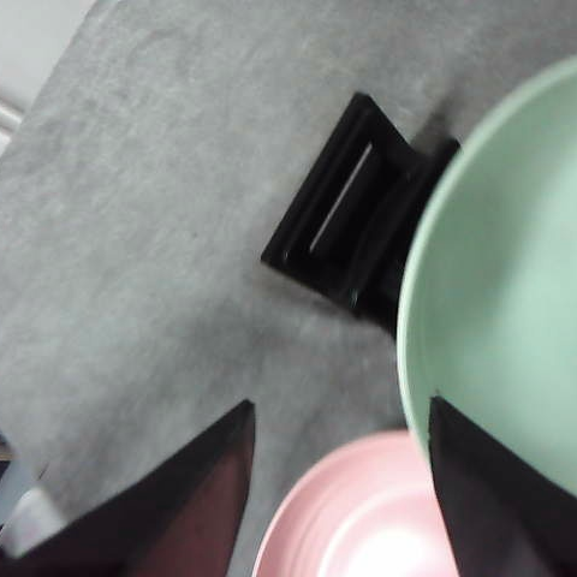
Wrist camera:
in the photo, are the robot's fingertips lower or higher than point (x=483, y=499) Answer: The robot's fingertips are higher in the photo.
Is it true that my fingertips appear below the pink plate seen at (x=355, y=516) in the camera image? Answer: No.
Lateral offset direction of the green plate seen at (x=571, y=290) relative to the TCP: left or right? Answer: Right, no doubt.
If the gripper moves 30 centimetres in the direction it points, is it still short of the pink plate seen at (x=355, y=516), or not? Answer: no
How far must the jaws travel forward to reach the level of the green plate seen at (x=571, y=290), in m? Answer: 0.121 metres ahead.
